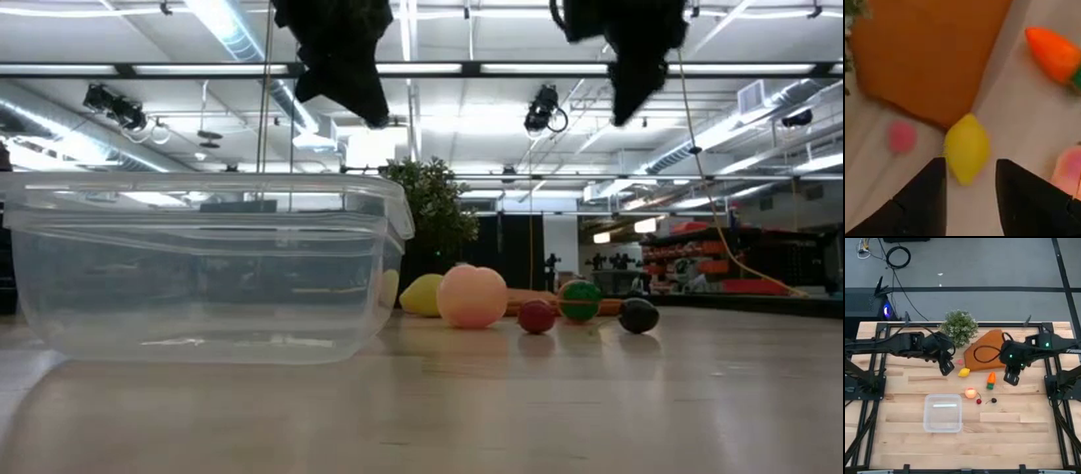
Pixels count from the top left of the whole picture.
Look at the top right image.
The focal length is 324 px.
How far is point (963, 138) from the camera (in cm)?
29.0
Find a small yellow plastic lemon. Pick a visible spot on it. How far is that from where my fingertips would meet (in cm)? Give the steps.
Where the fingertips would meet: pixel (972, 178), depth ≈ 11.0 cm
Small yellow plastic lemon: pixel (967, 146), depth ≈ 28.9 cm
Ahead = object depth - fingertip depth = 28.9 - 11.0 = 17.9 cm
Right of the fingertips ≈ 1.1 cm
Down from the fingertips ≈ 0.3 cm
Distance = √(ahead² + right² + down²) = √(17.9² + 1.1² + 0.3²) = 17.9 cm
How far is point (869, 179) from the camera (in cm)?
31.1
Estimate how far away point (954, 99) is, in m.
0.329
